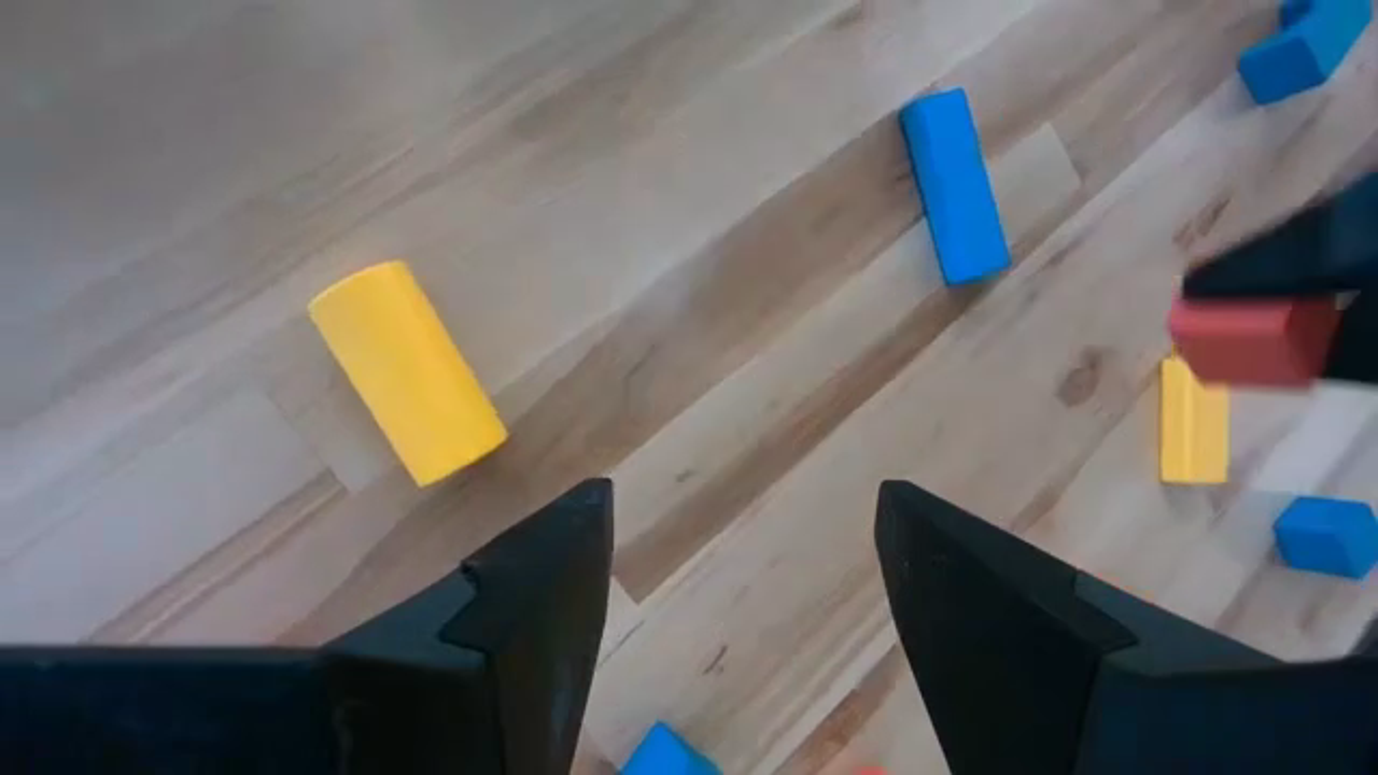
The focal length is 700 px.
**Question:** Is the claim 'the yellow block @ (375, 315) is nearer the camera than the blue bar block @ (1295, 61)' true?
**Answer:** yes

**Question:** If you extend the line from the blue bar block @ (1295, 61) through the yellow block @ (375, 315) beyond the yellow block @ (375, 315), does it keep heading left or right horizontally?
**Answer:** left

**Question:** Scanning the image from left to right, is the blue bar block @ (1295, 61) passed before the yellow block @ (375, 315)?
**Answer:** no

**Question:** If the gripper traveled in a straight line from the camera to each object, which trip would be shorter, the blue bar block @ (1295, 61) or the yellow block @ (375, 315)?
**Answer:** the yellow block

